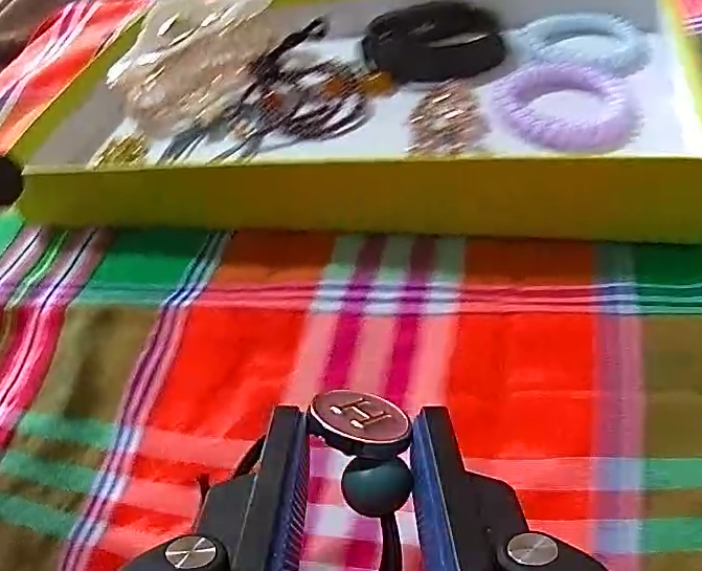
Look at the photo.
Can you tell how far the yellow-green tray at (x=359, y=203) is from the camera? Estimated at 20.2 centimeters.
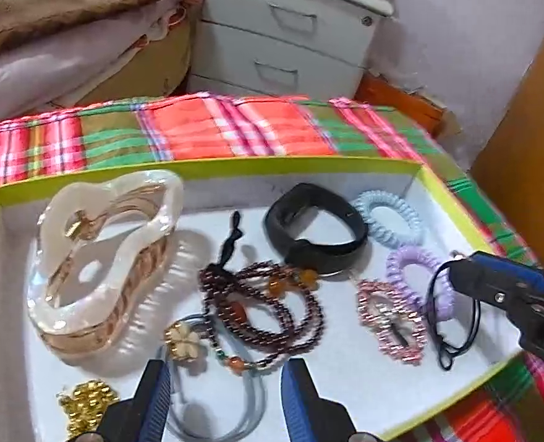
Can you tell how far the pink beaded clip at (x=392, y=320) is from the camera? Estimated at 19.3 centimeters.
